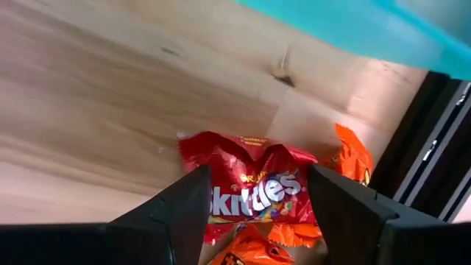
| jaw tip to the shiny red candy packet at (259,166) distance | 0.5 cm. |
| TCP lateral offset to the orange packet at (352,162) | Right by 4.8 cm. |
| fingertip plane to the orange packet at (352,162) | 1.5 cm. |
